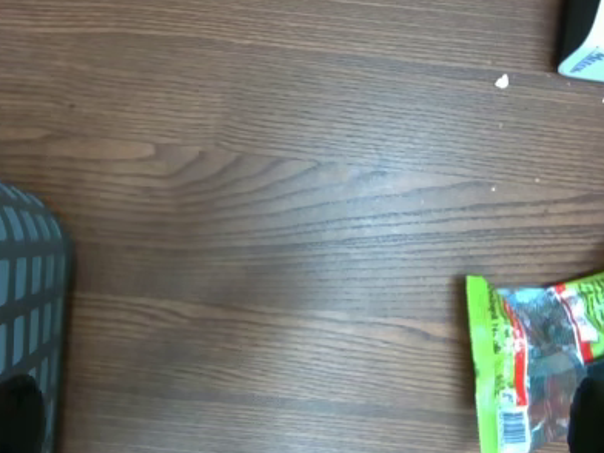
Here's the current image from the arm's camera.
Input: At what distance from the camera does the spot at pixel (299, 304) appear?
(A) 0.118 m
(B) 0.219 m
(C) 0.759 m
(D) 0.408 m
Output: D
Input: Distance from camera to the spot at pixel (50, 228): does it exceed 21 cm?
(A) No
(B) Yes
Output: B
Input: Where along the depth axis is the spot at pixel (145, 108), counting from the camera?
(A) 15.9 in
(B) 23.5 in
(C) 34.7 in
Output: A
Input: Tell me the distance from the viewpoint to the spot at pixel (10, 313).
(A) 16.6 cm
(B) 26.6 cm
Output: B
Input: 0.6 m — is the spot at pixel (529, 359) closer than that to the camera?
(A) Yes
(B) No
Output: A
